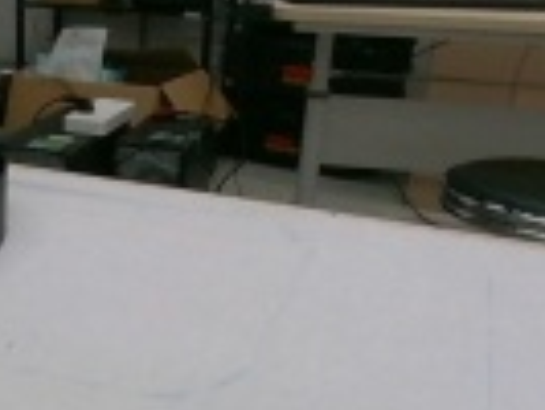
**ok so the surface at (174, 100) and the surface at (489, 276), which one is further away from the camera in this shot**
surface at (174, 100)

**What's the depth to the surface at (157, 129)? (Unit: inches) Number only.**
76.9

**Next: the surface at (387, 231) or the surface at (362, 338), which is closer to the camera?**
surface at (362, 338)

**Camera distance of the surface at (92, 79)? (Unit: inches) Number only.**
105.5

**For this image, determine the depth of the surface at (432, 366). (Unit: inches) Number only.**
11.8

